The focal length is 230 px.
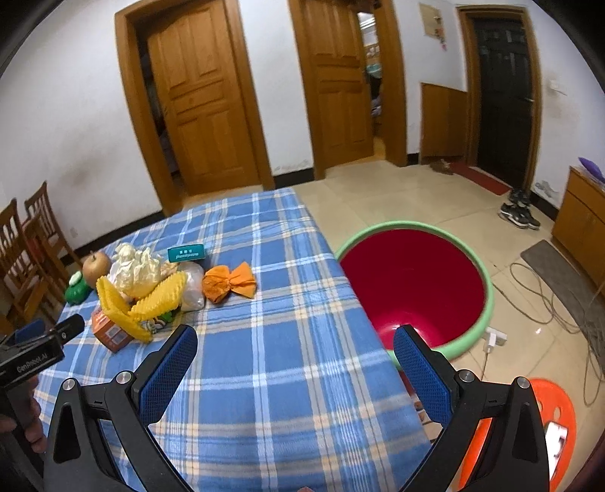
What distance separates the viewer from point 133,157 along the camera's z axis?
54.66 inches

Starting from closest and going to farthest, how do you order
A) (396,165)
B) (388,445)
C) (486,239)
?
(388,445)
(486,239)
(396,165)

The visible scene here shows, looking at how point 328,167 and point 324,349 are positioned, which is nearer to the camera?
point 324,349

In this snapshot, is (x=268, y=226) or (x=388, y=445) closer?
(x=388, y=445)

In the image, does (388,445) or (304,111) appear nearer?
(388,445)

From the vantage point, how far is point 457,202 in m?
1.414

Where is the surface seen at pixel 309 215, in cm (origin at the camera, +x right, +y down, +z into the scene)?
(2.0, -7.4, 39.7)

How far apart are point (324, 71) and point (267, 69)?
1.988 ft

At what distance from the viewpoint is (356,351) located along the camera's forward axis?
198 mm

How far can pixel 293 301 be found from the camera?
0.257 m

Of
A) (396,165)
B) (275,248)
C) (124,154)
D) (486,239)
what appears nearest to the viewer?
(275,248)

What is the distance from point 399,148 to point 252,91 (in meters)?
1.466

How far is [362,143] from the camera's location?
221.3 centimetres

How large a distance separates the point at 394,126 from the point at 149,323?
7.986 ft

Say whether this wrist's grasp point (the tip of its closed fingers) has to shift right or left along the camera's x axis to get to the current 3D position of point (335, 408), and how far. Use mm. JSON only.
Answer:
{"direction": "right", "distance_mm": 30}

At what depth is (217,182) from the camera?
204.9 cm

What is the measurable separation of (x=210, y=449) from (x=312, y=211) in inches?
58.81

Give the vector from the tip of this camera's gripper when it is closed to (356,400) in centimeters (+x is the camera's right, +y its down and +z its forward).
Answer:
(4.7, 7.9, 3.3)

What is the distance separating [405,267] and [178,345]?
0.395 m

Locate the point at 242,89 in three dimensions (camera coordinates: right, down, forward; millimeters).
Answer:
(-416, -1292, 1403)

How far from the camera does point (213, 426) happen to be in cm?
15.4

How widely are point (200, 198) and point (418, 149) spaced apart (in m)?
2.225

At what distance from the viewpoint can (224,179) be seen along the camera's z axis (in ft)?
6.652

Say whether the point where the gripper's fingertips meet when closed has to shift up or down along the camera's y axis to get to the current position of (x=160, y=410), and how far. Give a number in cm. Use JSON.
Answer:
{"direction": "down", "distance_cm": 1.9}

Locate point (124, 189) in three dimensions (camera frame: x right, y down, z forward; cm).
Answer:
(-145.1, -58.6, 151.5)

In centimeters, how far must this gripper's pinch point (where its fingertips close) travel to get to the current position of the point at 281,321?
11.3

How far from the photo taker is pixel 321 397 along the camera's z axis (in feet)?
0.556
